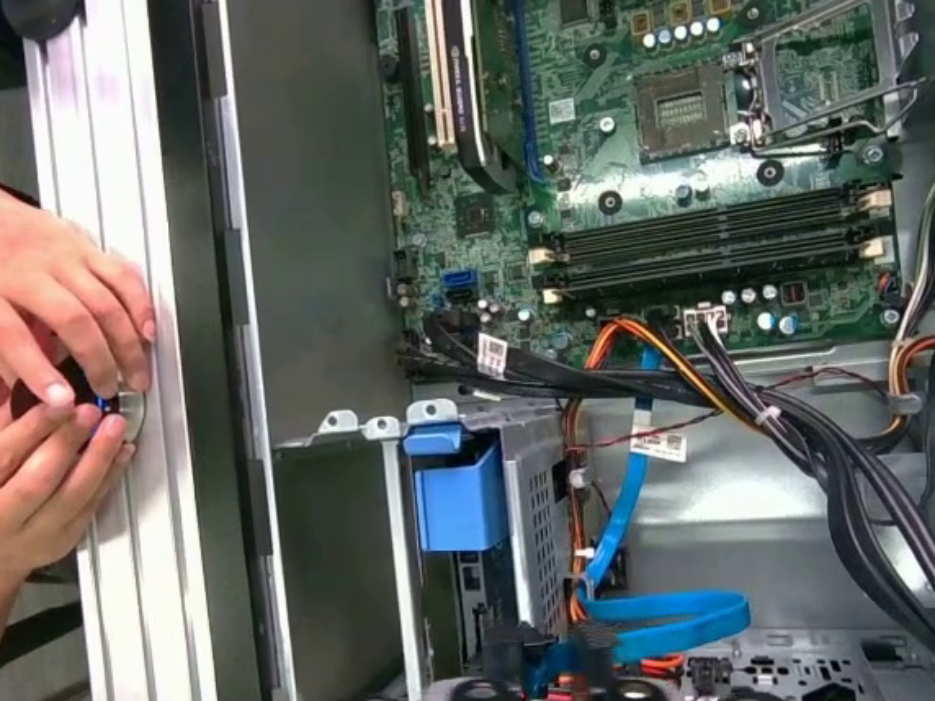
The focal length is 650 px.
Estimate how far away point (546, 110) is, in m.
0.336
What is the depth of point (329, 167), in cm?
29.7
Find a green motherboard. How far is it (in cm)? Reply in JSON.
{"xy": [633, 134], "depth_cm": 32.2}
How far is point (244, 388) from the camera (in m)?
0.215
